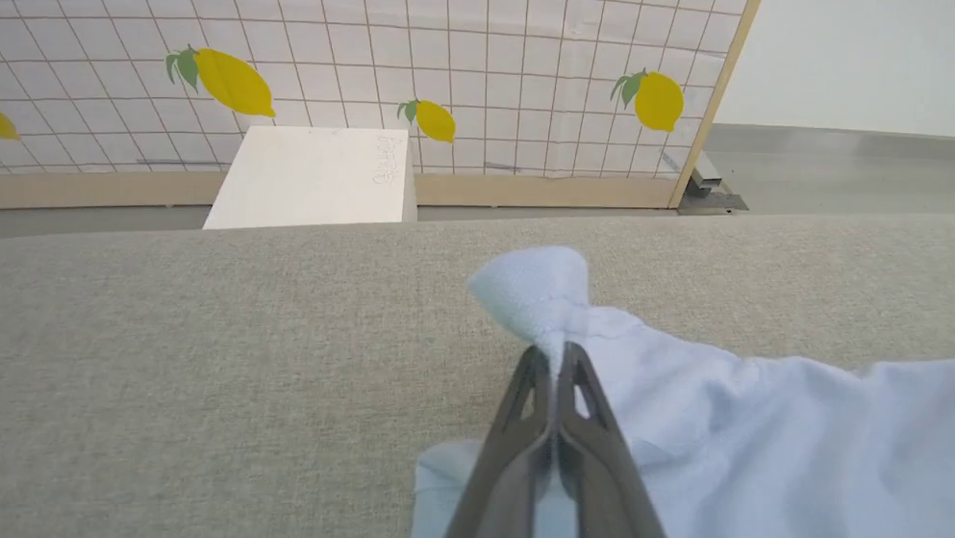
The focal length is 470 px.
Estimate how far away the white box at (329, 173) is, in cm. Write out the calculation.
Real size: about 23.4 cm
Edges: (225, 178), (411, 170)
Size in the image = sqrt((411 - 225)^2 + (178 - 170)^2) = 186 px
Distance = focal length * real size / size in the image = 470 * 23.4 / 186 = 59.1 cm
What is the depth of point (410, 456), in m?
0.164
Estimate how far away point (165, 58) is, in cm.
56.7
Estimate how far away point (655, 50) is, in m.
0.650
